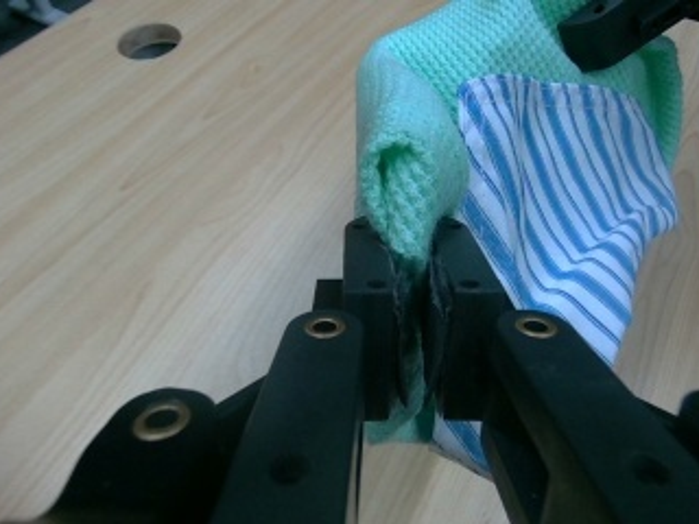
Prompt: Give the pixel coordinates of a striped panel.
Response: (x=573, y=206)

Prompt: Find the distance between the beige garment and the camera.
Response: can't see any beige garment

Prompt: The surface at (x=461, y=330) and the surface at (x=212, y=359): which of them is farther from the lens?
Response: the surface at (x=212, y=359)

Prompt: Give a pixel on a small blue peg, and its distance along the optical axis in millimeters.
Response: small blue peg not visible

